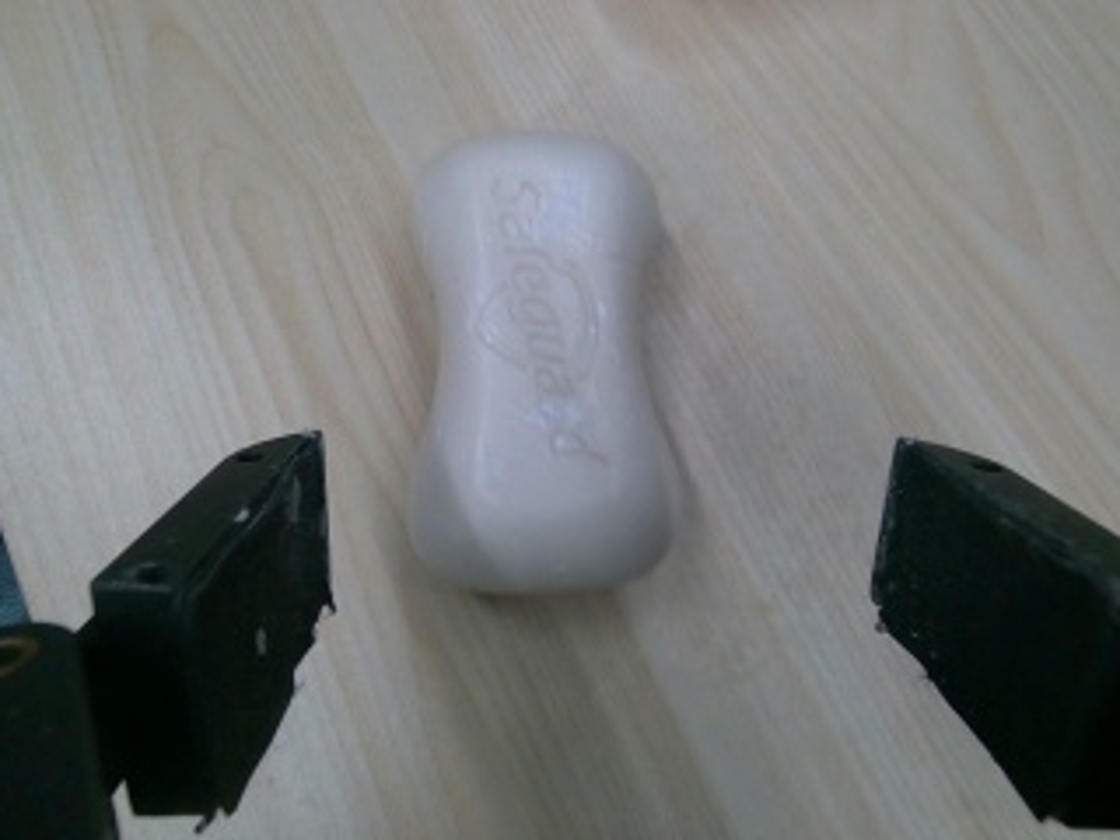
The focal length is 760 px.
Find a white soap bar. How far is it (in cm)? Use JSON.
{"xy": [547, 474], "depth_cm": 13.4}
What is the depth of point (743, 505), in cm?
16.5
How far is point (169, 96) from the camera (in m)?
0.179
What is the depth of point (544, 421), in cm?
13.6
